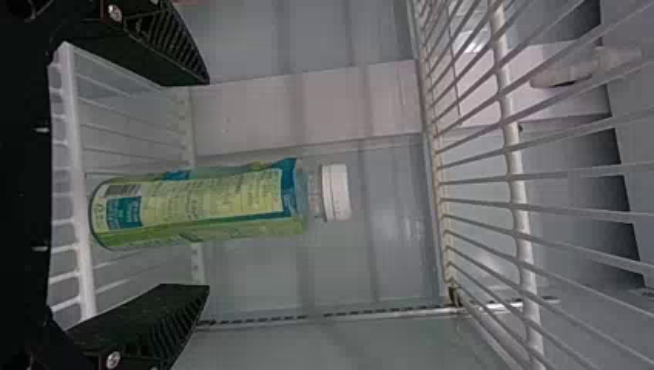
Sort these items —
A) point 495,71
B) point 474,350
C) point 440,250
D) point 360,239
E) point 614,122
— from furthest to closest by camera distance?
point 360,239
point 440,250
point 474,350
point 495,71
point 614,122

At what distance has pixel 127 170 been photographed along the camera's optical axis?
395 millimetres

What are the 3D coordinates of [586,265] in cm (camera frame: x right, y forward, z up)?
(29.0, 37.7, -9.4)

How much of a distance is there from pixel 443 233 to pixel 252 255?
22.4 cm

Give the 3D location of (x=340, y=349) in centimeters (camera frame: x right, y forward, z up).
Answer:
(0.7, 28.6, -14.2)

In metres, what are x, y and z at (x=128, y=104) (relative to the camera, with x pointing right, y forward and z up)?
(-0.242, 0.396, 0.095)

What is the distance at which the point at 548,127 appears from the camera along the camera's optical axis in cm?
38.1

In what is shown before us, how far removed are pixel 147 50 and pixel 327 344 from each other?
26.3cm

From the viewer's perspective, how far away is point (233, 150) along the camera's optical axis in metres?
0.39

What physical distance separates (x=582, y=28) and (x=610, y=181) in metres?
0.17

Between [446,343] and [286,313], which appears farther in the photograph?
[286,313]

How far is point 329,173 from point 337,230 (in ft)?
0.62

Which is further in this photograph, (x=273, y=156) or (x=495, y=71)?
(x=273, y=156)

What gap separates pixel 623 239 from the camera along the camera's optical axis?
0.37 m

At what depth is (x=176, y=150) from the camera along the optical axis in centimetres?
39.2

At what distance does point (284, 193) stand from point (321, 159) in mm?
187

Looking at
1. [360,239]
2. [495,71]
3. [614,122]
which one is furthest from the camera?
[360,239]

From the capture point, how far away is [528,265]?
0.620 ft

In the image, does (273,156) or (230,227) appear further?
(273,156)

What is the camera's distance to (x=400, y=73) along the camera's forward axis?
37.7 centimetres

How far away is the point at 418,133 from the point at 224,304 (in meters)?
0.31

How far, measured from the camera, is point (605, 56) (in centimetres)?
32.3

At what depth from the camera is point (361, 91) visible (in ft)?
1.25
